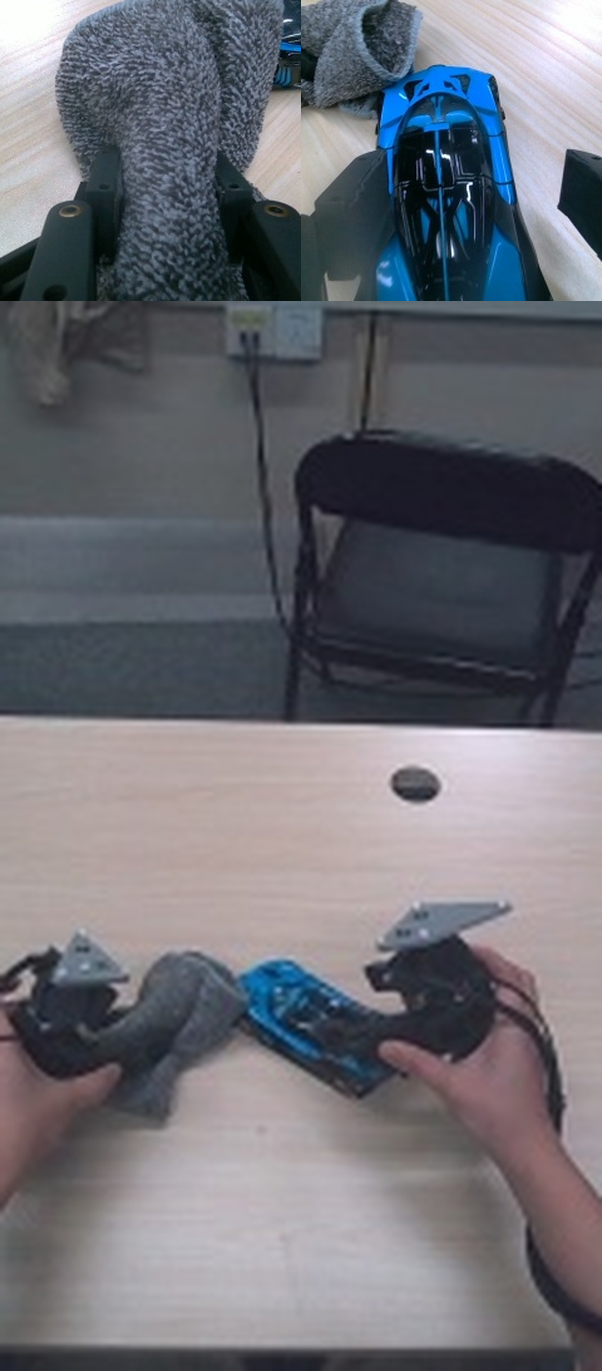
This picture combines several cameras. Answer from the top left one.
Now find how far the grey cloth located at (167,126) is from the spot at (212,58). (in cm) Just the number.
2.8
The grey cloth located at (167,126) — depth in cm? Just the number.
7.5
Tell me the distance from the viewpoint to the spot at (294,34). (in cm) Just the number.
13.7
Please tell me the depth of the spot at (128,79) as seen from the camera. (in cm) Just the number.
8.1
